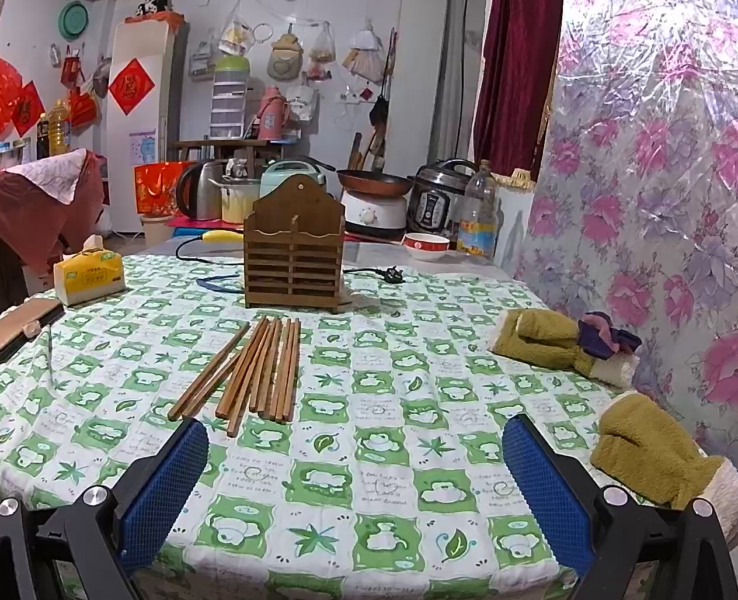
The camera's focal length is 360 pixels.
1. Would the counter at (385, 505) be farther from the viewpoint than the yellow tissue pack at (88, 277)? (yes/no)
no
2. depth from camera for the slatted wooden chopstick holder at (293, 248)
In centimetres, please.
50.0cm, roughly.
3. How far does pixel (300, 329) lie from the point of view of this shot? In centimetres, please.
It's about 46.8cm away.
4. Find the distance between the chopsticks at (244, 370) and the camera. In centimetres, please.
34.8cm, roughly.
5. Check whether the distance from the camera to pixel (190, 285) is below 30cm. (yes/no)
no
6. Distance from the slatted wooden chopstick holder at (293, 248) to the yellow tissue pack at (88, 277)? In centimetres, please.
It's about 34.8cm.
